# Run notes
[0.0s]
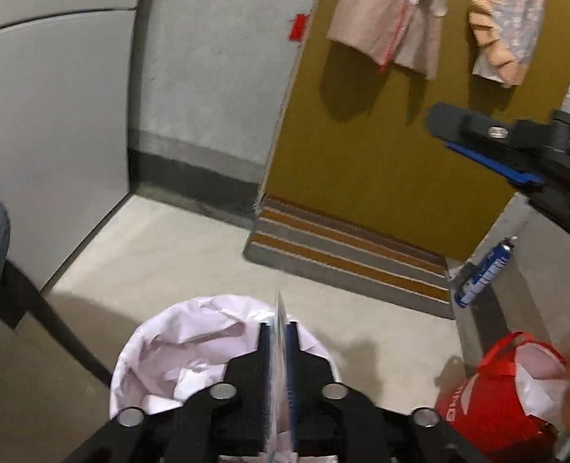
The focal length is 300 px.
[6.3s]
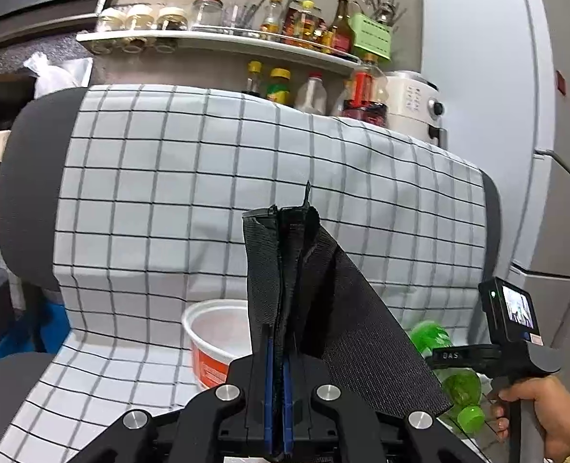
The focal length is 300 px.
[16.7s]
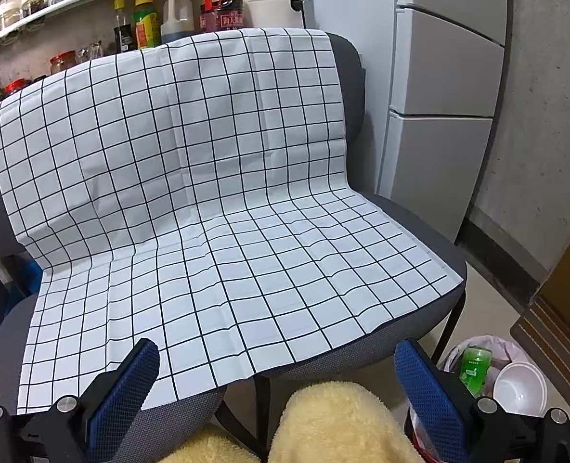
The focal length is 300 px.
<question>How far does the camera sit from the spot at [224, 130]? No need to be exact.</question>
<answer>50 centimetres</answer>
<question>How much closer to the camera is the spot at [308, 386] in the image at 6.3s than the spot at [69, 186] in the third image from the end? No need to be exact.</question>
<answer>48 centimetres</answer>
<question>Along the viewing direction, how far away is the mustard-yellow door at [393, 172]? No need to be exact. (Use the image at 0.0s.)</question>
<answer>79 centimetres</answer>
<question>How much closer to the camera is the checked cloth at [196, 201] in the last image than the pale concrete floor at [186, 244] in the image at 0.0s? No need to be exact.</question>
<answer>26 centimetres</answer>
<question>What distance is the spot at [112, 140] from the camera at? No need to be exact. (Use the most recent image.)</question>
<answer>41 centimetres</answer>
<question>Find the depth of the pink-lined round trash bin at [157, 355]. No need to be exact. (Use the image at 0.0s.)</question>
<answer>32 centimetres</answer>
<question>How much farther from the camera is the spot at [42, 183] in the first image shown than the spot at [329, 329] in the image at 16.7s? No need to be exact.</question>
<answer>12 centimetres</answer>
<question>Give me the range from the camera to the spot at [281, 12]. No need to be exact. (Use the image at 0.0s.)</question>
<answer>59 centimetres</answer>
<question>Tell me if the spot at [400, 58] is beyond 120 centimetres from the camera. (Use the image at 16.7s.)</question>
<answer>No</answer>
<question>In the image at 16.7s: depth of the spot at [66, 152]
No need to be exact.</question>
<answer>38 centimetres</answer>
